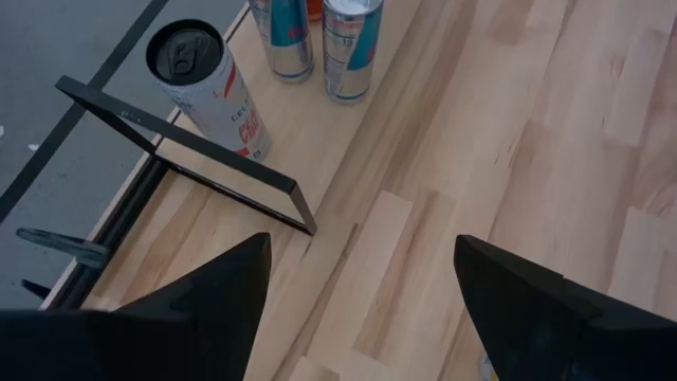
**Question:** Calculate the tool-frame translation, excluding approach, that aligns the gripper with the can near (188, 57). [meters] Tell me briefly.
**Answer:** You'd move 0.116 meters to the left and 0.064 meters up.

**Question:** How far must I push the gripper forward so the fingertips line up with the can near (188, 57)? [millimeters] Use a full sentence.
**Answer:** The gripper's remaining advance to be level with the can near (188, 57) is 156 millimeters.

